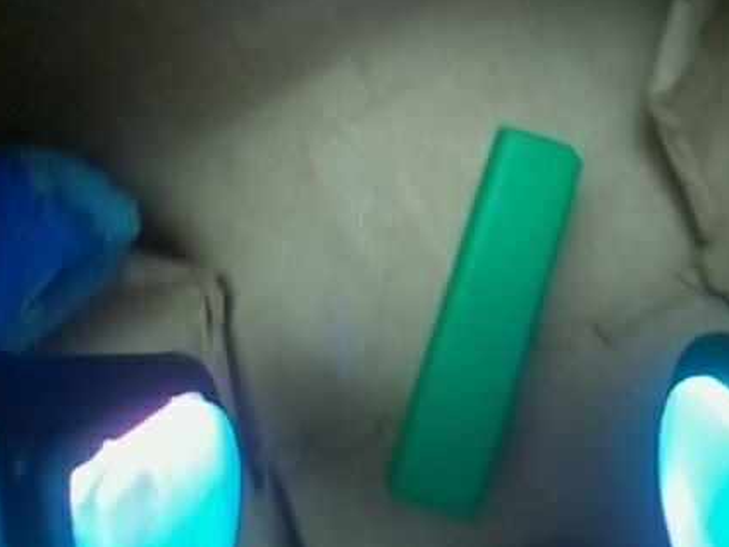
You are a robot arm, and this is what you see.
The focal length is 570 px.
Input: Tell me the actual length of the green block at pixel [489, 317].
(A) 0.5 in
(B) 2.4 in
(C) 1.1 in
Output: B
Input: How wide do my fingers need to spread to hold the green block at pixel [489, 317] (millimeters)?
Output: 15 mm
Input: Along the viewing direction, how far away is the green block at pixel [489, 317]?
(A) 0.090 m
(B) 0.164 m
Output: A
